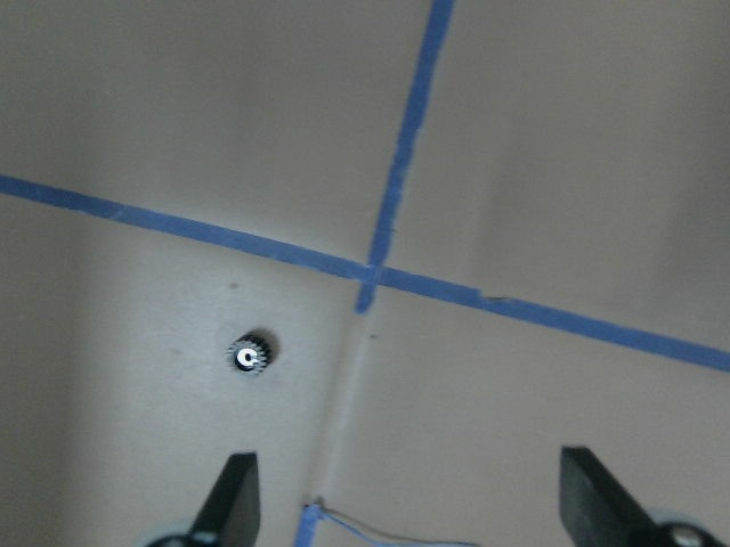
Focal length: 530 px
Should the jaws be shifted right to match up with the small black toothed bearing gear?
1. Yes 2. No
2
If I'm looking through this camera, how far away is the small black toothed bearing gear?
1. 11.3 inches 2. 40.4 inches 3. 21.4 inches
1
